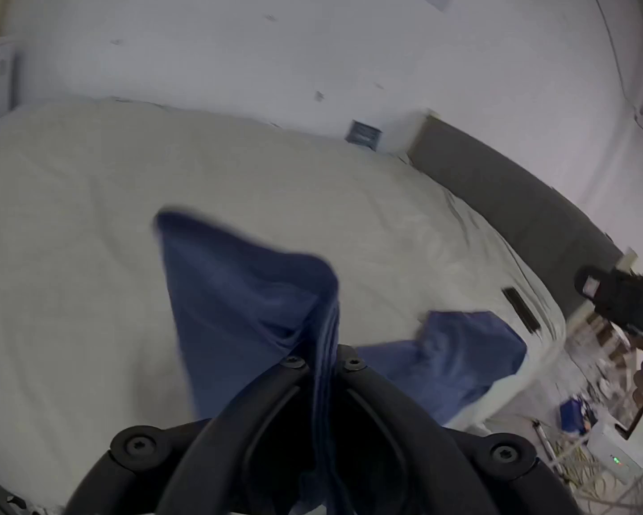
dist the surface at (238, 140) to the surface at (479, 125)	63.2 inches.
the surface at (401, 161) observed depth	49.0 inches.
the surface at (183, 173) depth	18.7 inches.
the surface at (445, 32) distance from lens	34.6 inches.
